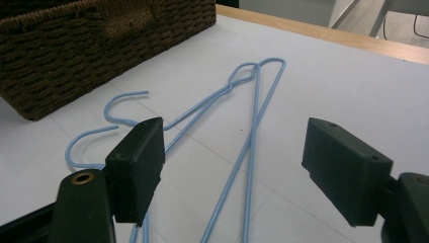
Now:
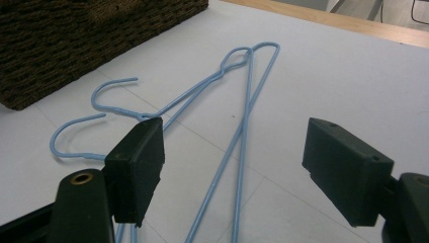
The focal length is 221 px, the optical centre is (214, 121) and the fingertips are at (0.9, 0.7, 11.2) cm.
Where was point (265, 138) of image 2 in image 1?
[273, 151]
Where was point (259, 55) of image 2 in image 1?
[266, 70]
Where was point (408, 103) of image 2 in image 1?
[412, 119]
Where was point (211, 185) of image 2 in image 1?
[221, 198]
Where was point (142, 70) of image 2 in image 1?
[152, 83]
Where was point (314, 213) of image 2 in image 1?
[321, 226]
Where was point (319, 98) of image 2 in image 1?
[324, 113]
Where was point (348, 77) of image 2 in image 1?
[353, 93]
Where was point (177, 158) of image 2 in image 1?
[187, 171]
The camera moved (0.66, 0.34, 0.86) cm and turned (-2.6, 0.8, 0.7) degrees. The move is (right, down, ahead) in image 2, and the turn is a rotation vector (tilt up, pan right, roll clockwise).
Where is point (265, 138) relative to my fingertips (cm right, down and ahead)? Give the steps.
Match in image 1: (273, 151)
Lens distortion: small
Without the rotation = (273, 151) rotated by (2.6, -0.8, -0.7) degrees = (270, 140)
Shift in x = 270 − 265 = 5 px, too small to triangulate
Depth by eye ≈ 22.4 cm
Right of the camera = (x − centre x) × depth / focal length = (265 − 214) × 22.4 / 221 = 5.2 cm
Down from the camera = (y − centre y) × depth / focal length = (138 − 121) × 22.4 / 221 = 1.7 cm
Offset = (right, down, depth) − fingertips = (5.2, 1.7, 22.4) − (0.9, 0.7, 11.2) = (4.3, 1.0, 11.2) cm
Is that point where the fingertips would close? no
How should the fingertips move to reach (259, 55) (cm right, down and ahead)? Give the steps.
Match in image 1: (266, 70)
Lens distortion: small
Without the rotation = (266, 70) rotated by (2.6, -0.8, -0.7) degrees = (263, 59)
Shift in x = 263 − 259 = 4 px, too small to triangulate
Depth by eye ≈ 32.2 cm
Right of the camera ≈ 6.7 cm
Down from the camera ≈ -9.7 cm
Offset = (right, down, depth) − fingertips = (6.7, -9.7, 32.2) − (0.9, 0.7, 11.2) = (5.8, -10.4, 21.0) cm
Is that point where the fingertips would close? no
